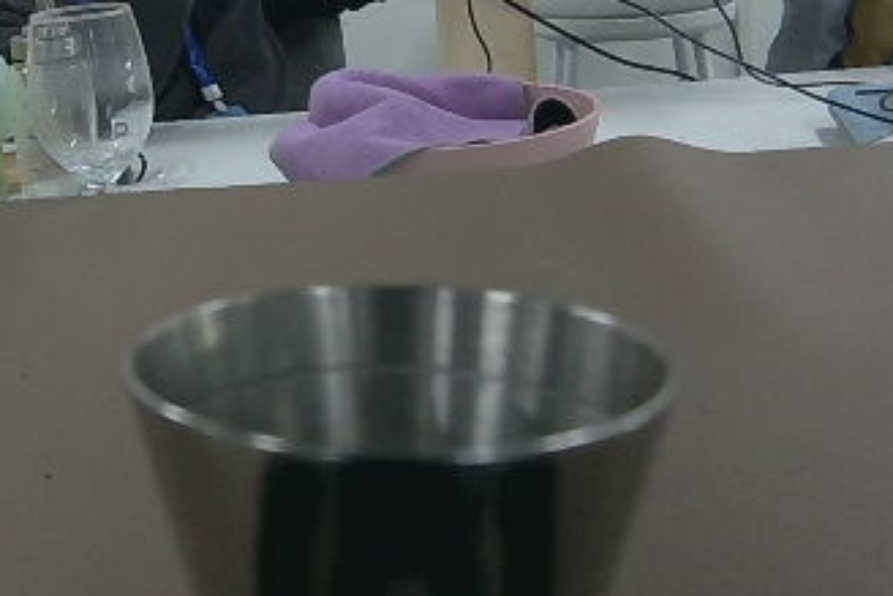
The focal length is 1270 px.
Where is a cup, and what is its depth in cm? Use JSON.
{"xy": [401, 469], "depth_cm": 18.2}
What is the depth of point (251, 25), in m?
1.52
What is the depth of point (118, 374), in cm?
44.6
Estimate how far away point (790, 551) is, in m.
0.30
